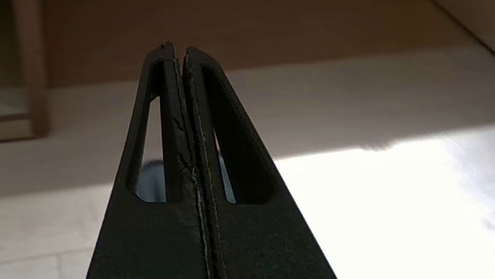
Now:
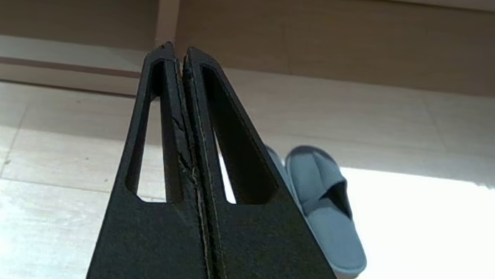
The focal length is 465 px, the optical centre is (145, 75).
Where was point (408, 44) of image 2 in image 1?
[278, 19]
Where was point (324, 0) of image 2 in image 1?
out of view
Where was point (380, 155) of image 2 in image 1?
[276, 141]
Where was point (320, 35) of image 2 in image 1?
[195, 27]
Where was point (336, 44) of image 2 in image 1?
[213, 33]
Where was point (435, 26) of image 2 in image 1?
out of view
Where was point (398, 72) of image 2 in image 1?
[275, 50]
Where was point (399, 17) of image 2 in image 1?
out of view
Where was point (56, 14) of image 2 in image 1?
out of view
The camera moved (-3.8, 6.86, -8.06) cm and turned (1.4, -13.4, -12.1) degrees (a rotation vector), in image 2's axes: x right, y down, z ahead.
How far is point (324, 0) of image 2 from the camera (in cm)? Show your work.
In image 1: out of view, so can't triangulate
Depth ≈ 137.3 cm
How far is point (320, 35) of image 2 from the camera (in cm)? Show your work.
In image 1: (195, 27)
Lens distortion: small
Without the rotation = (195, 27) rotated by (-1.4, 13.4, 12.1) degrees = (317, 60)
Shift in y = 60 - 35 = 25 px
Pixels from centre = 60 - 75 = -15 px
Depth = (focal length × move down - pixels from centre × move ahead) / shift = (465 × 6.86 - (-15) × (-8.06)) / 25 = (3189.9 - 120.9) / 25 = 3069 / 25 = 122.8 cm
